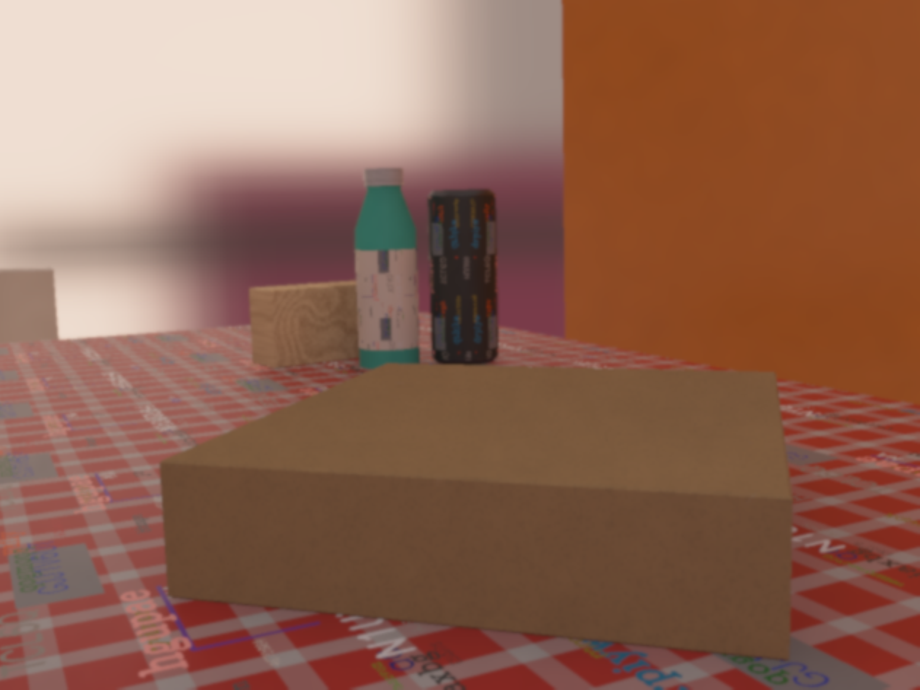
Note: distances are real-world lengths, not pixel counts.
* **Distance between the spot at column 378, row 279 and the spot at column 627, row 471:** 483 millimeters
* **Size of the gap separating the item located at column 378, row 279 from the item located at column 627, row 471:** 258 millimeters
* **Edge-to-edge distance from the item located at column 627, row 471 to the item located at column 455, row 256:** 268 millimeters
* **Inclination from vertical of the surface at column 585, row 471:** 90 deg
